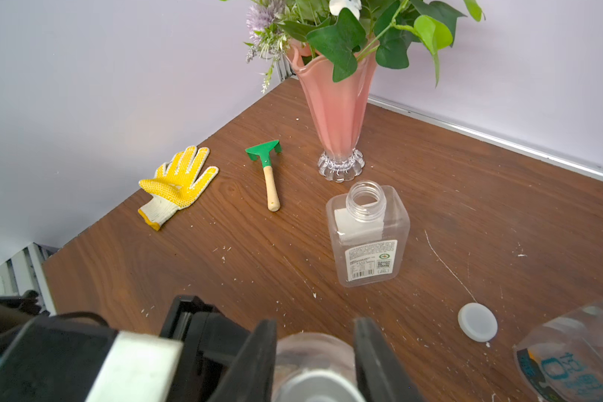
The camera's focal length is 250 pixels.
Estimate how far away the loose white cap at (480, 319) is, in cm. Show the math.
Physical size: about 4.5 cm
Edges: (464, 332), (491, 311)
Apparent size = sqrt((491 - 464)^2 + (332 - 311)^2) = 34 px
Depth = focal length * physical size / apparent size = 250 * 4.5 / 34 = 33.1 cm
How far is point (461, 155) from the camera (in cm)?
49.5
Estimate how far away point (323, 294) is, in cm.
36.7
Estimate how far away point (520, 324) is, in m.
0.31
